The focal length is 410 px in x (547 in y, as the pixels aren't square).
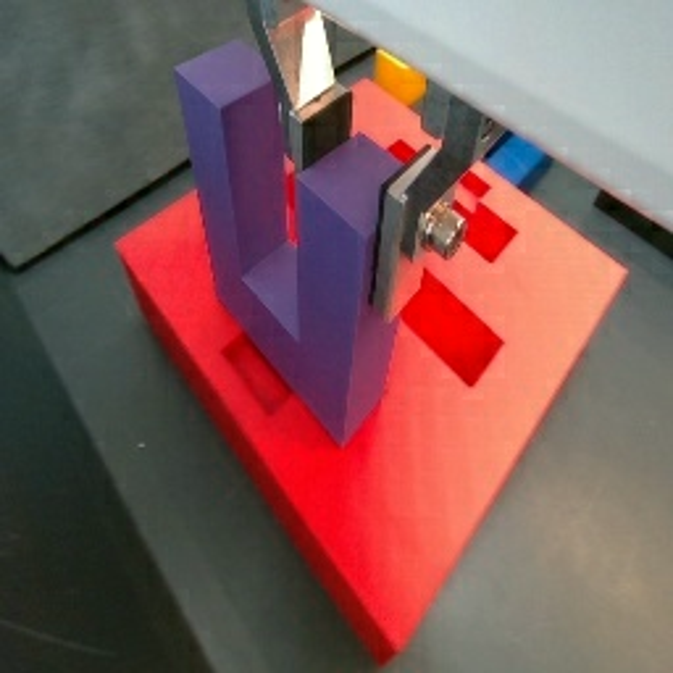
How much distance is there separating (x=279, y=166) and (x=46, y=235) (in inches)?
9.09

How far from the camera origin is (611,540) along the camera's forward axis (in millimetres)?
234

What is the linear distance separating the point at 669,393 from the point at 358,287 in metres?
0.273

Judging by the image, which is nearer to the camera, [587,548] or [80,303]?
[587,548]

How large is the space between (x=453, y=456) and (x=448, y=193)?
0.113 metres

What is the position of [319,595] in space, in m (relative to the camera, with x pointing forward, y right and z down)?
(0.215, -0.005, 0.101)

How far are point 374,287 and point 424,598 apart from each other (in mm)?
100

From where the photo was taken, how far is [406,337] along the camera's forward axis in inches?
8.99

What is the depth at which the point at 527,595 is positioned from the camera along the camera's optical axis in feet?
0.720

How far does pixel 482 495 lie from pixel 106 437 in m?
0.216

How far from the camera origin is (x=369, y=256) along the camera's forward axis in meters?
0.127

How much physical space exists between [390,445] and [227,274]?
0.106m

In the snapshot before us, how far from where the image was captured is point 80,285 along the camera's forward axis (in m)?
0.306

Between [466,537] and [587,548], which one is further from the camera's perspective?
[587,548]

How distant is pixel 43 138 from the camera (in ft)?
1.015

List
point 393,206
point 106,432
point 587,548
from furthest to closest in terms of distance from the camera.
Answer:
point 106,432
point 587,548
point 393,206

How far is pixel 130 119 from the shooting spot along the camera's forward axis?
0.341m

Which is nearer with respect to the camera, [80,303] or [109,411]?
[109,411]

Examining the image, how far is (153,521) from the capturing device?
22.9cm

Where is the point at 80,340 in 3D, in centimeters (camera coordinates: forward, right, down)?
(28.3, -17.2, 0.1)

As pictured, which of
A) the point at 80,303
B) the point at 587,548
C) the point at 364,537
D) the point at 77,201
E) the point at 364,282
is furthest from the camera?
the point at 77,201

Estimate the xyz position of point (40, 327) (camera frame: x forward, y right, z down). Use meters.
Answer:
(0.287, -0.203, -0.006)

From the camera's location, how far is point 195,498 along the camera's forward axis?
236mm
